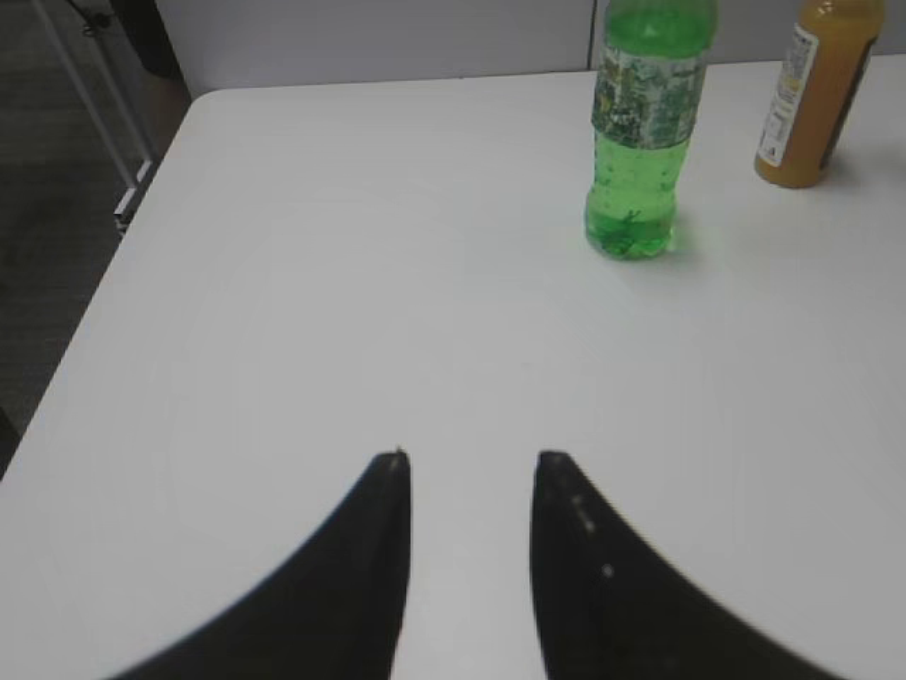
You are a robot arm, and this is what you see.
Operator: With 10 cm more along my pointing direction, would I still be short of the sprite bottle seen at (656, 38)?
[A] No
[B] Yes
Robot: B
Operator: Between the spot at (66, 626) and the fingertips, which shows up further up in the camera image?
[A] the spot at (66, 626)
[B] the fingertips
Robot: B
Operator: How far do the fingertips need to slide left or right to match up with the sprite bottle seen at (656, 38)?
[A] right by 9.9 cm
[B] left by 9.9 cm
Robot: A
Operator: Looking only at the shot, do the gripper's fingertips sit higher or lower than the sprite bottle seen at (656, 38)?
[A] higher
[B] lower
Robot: B
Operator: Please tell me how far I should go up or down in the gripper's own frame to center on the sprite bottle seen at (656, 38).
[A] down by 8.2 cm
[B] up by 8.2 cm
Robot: B
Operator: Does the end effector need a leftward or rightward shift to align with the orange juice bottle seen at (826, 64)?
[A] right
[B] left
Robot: A
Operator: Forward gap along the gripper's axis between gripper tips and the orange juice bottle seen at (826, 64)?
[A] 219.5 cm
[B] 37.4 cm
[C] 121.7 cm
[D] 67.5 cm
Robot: B
